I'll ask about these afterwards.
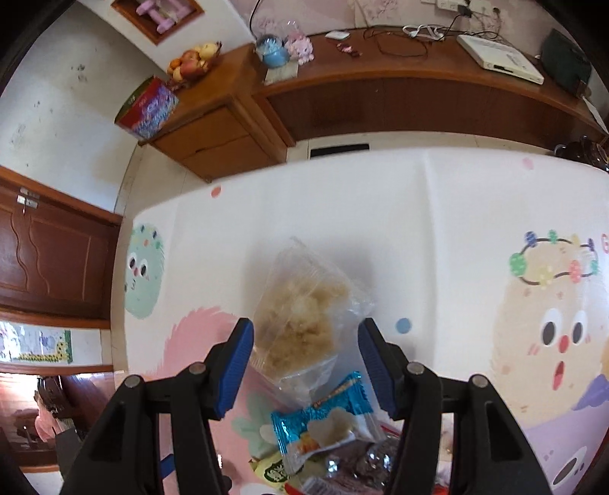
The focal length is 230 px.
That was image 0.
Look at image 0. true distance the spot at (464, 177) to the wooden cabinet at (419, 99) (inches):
30.2
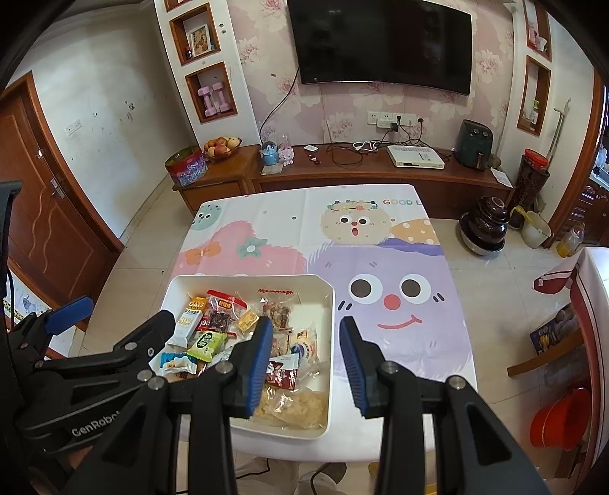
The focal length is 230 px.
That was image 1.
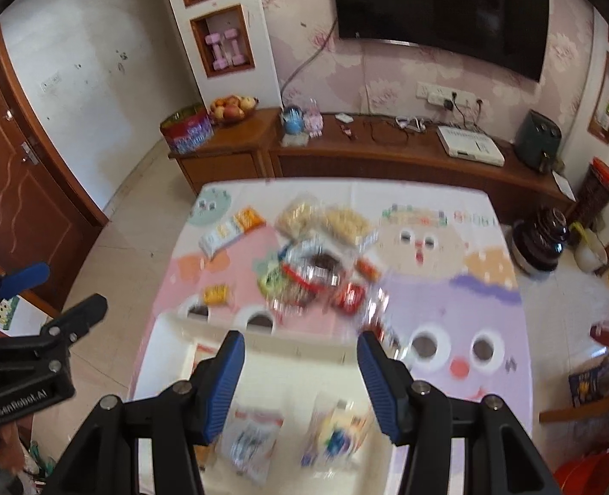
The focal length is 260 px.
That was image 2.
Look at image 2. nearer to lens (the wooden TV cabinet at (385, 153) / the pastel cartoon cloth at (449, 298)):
pastel cartoon cloth
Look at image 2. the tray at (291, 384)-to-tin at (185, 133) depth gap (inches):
27.2
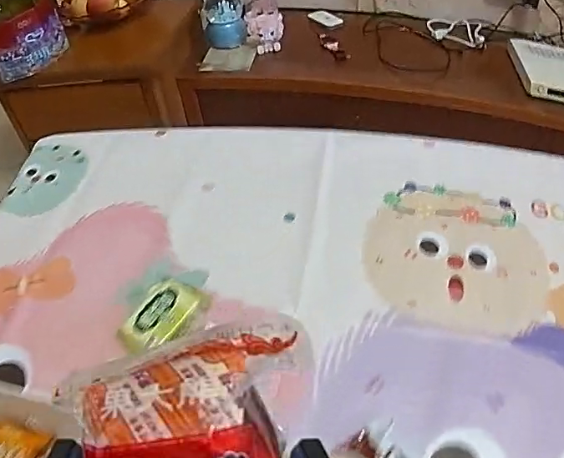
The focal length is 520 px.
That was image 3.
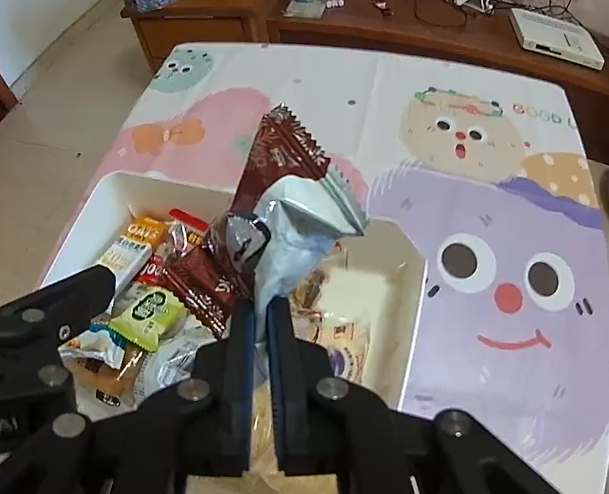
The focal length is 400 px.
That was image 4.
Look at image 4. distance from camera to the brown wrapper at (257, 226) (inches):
4.6
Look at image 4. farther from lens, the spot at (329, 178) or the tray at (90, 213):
tray at (90, 213)
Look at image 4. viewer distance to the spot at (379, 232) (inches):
13.1
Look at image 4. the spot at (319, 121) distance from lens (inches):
19.4
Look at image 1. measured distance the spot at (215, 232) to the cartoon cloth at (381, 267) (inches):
17.0
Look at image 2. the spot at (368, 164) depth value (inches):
45.4
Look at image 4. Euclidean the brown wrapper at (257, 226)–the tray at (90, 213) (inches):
11.9
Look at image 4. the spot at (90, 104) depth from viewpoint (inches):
61.4
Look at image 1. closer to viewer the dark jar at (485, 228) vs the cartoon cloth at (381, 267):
cartoon cloth
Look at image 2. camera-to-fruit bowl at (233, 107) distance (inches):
43.3
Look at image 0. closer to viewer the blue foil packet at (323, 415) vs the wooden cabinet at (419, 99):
blue foil packet
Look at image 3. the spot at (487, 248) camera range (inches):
16.8
